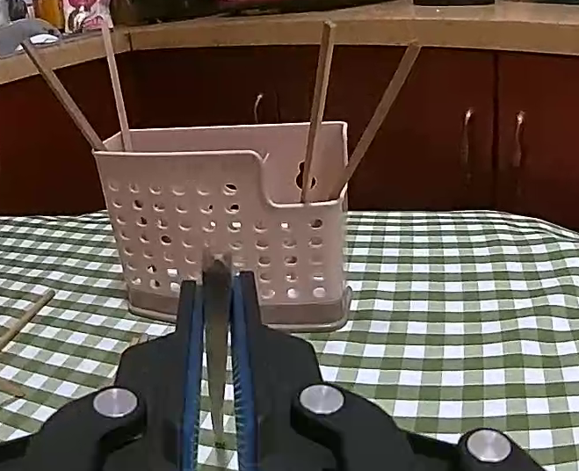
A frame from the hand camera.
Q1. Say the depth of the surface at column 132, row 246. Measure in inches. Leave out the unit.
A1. 16.3

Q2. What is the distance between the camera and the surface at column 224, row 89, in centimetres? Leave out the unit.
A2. 91.9

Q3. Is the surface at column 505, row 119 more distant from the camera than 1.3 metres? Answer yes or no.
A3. no

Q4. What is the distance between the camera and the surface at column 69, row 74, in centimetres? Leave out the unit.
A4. 91.6

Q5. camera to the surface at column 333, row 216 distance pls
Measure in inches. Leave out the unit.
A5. 14.6

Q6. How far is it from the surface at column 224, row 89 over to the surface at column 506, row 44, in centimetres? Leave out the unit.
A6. 50.3

